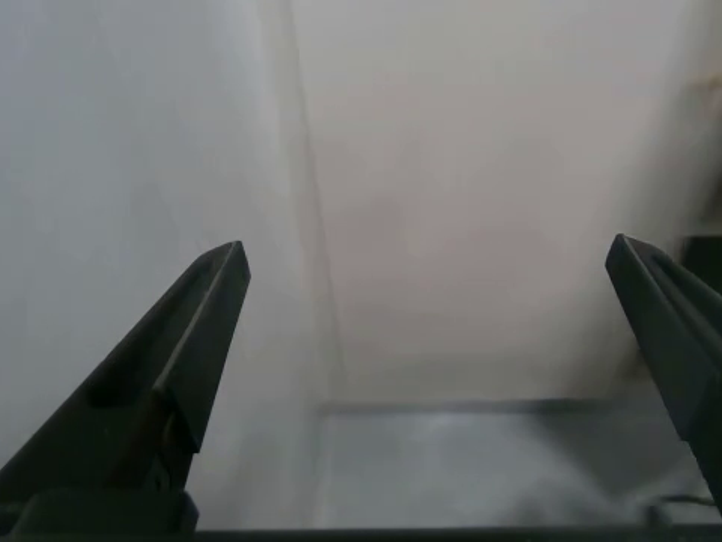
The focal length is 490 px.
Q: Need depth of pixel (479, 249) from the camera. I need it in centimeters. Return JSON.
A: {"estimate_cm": 51.7}
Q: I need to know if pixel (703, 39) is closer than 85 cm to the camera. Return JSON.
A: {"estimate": true}
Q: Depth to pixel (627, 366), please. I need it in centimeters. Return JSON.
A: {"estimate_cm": 66.1}
